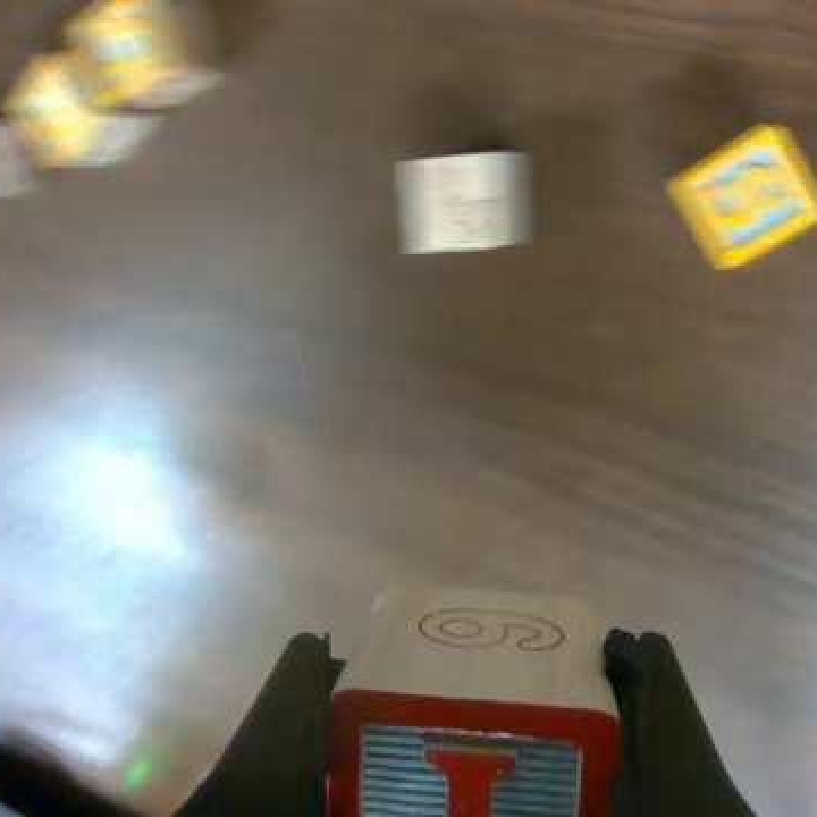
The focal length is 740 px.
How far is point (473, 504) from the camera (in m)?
0.307
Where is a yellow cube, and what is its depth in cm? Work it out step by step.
Position in the image: (747, 196)
Endpoints: (722, 148), (775, 245)
Size in pixels = √((775 - 722)² + (245 - 148)²) = 111 px
Real size ≈ 3.2 cm
Depth = focal length × real size / size in pixels = 740 × 3.2 / 111 = 21.3 cm
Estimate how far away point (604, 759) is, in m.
0.062
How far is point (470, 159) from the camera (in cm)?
23.5
